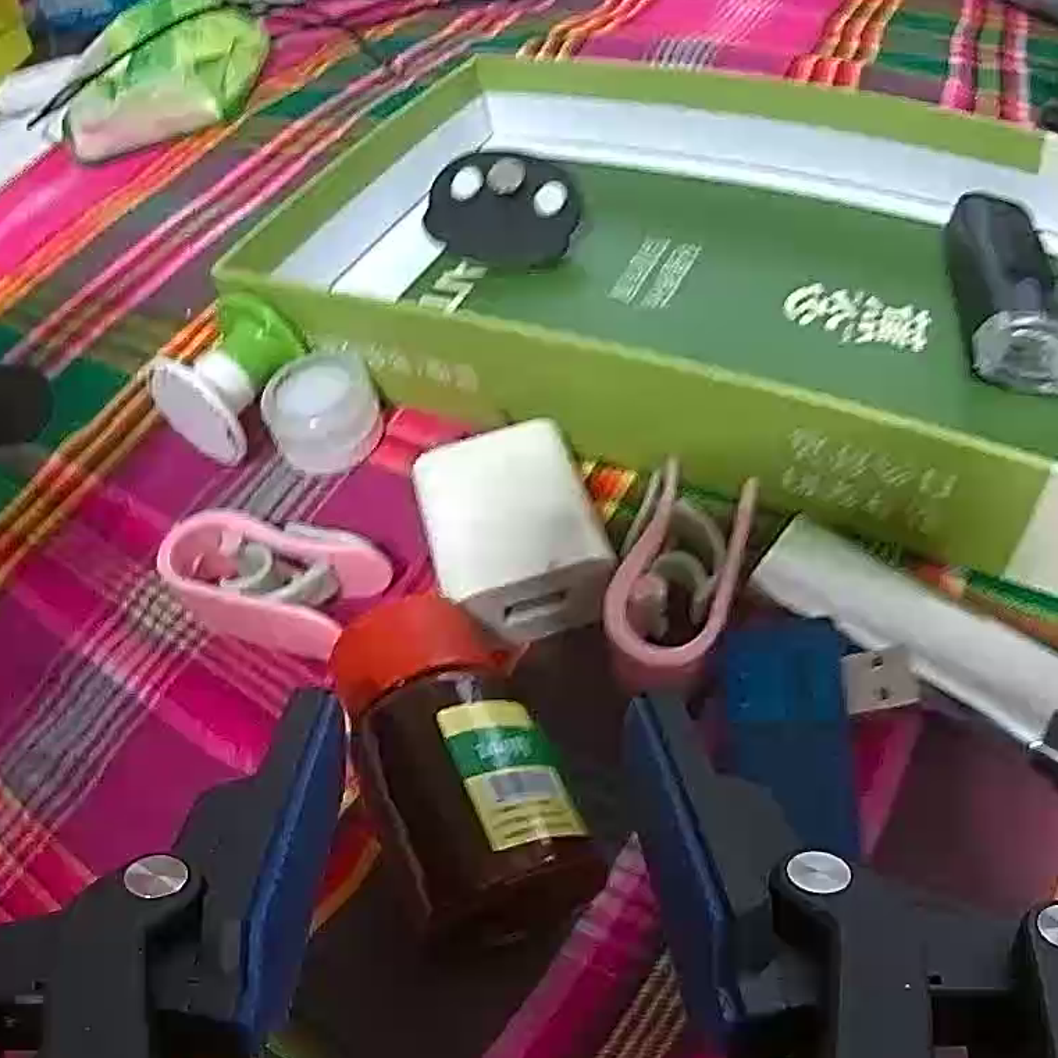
If you walked around to the far side and faced the camera, would the white plug cube seen at [508, 529] be on your right or left relative to the blue stick seen at [782, 722]? -> Right.
If the screen darkens row by row starting at the bottom, which of the white plug cube seen at [508, 529] or the small black torch seen at [1012, 291] goes dark first? -> The white plug cube.
For an arm entering from the left edge of the camera's view, which of the blue stick seen at [782, 722] or the small black torch seen at [1012, 291] is first in line? -> The blue stick.
Drag the small black torch seen at [1012, 291] horizontally toward the nearest side edge of the frame. Which of its sides is at the back, right or left? -> Left.
